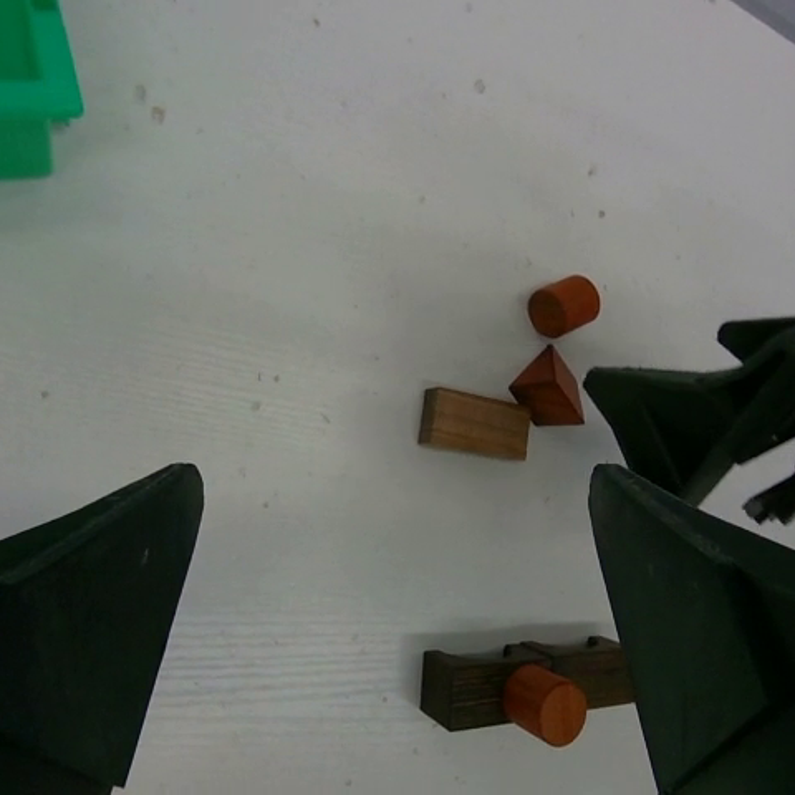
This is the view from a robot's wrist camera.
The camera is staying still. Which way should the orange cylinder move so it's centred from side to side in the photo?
left
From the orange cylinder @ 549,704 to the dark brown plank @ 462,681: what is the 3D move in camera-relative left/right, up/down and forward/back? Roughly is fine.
left: 39 millimetres, up: 6 millimetres and forward: 12 millimetres
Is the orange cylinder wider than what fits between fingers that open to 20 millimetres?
yes
